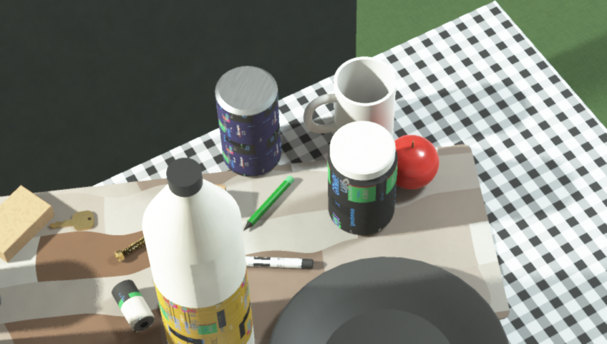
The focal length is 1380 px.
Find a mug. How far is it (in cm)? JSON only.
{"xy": [360, 89], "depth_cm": 155.4}
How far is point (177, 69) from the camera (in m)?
2.028
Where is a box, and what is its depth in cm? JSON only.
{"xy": [21, 221], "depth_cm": 148.4}
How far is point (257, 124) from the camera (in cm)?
145.3
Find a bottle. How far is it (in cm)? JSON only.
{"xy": [198, 259], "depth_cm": 120.1}
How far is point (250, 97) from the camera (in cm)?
144.6
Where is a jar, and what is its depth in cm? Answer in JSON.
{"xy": [361, 178], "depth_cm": 139.8}
